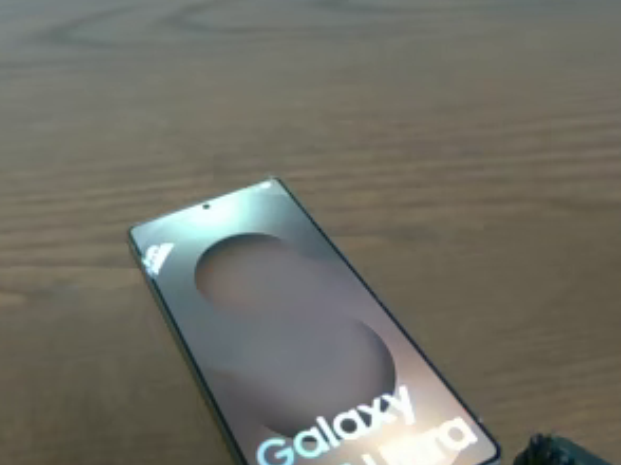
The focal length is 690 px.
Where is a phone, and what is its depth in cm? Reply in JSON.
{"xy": [355, 438], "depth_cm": 22.7}
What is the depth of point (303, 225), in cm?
30.4
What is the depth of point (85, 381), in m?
0.258
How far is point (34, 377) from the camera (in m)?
0.261
